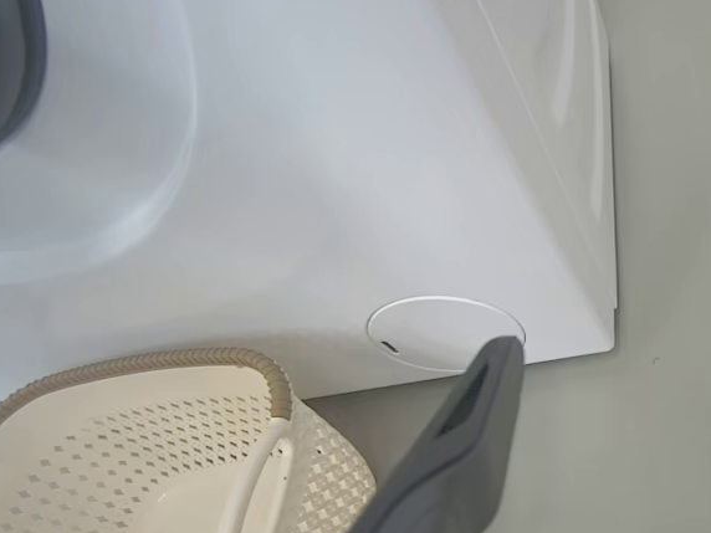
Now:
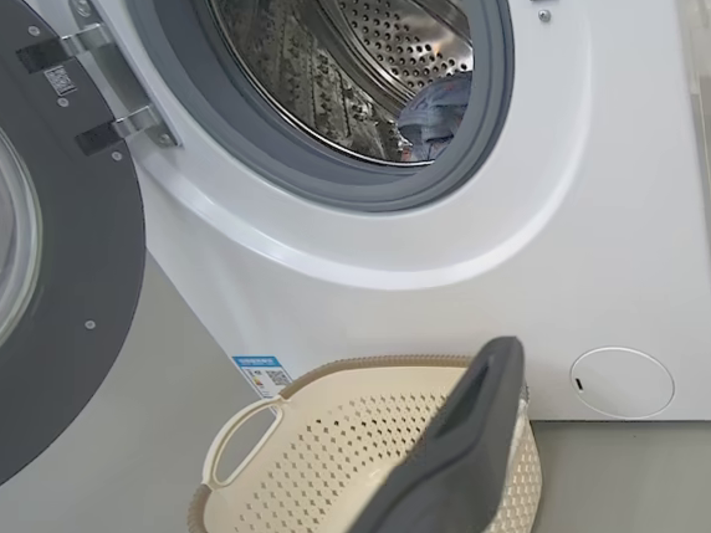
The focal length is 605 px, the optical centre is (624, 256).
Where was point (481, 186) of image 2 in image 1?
[76, 98]
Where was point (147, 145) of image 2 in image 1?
out of view
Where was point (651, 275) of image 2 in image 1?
[423, 190]
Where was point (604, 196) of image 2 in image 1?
[274, 76]
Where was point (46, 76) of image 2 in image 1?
out of view
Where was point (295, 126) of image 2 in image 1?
out of view
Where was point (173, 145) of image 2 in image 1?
out of view
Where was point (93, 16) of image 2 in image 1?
out of view
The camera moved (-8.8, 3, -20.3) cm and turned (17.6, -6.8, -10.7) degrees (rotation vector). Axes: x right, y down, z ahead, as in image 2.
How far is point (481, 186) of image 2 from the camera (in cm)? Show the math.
Match in image 1: (76, 98)
Lens distortion: too large to triangulate
Estimated depth ≈ 50.6 cm
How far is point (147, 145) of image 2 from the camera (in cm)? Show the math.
Match in image 1: out of view, so can't triangulate
Estimated depth ≈ 51.7 cm
